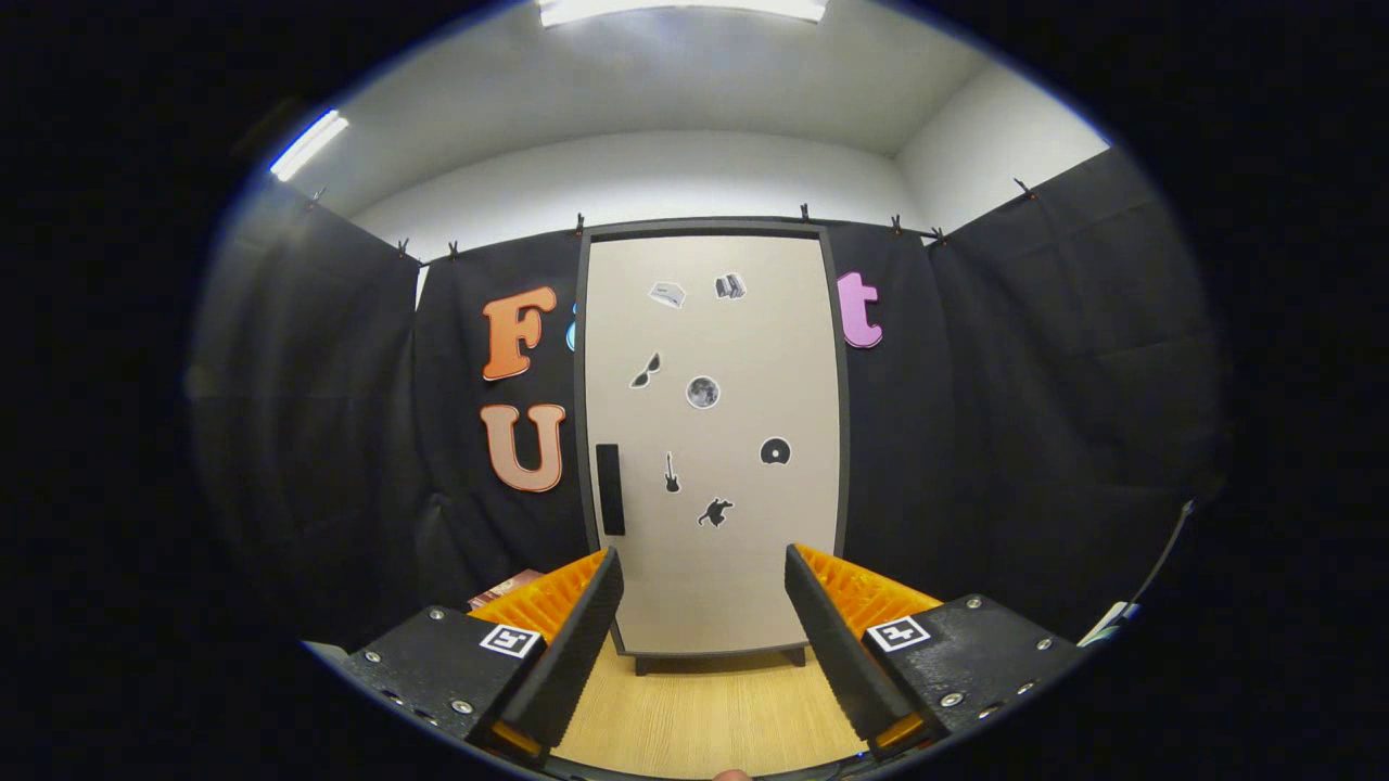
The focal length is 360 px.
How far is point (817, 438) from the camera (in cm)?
46.6
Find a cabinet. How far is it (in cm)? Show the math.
Pixel: (711, 434)
Edge pixels: (588, 448), (849, 433)
Apparent size = sqrt((849 - 588)^2 + (448 - 433)^2) = 261 px
Real size: about 35.8 cm
Distance = focal length * real size / apparent size = 360 * 35.8 / 261 = 49.4 cm
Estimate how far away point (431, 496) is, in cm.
86.0
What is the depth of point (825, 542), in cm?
46.8
